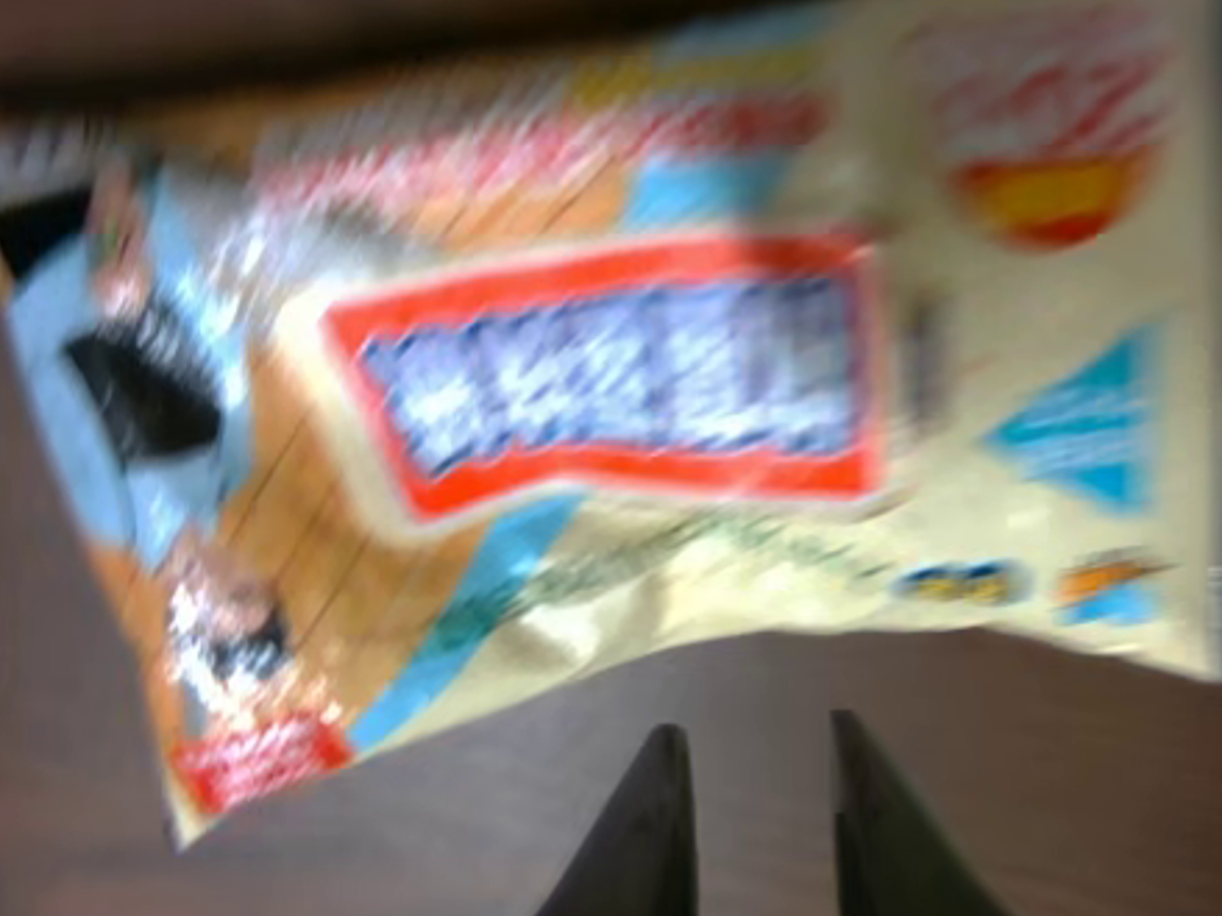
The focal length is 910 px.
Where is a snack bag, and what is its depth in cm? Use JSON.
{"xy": [700, 332], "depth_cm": 16.0}
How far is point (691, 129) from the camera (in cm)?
14.8
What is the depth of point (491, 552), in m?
0.18
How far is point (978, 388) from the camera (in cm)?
16.7
